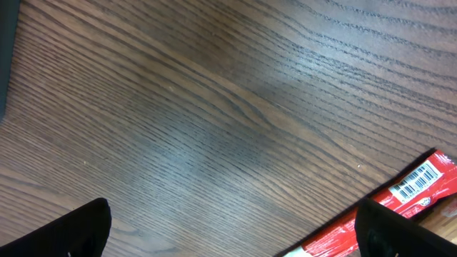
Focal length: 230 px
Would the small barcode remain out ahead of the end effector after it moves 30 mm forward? Yes.
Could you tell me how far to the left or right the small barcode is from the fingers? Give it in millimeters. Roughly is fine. 135 to the right
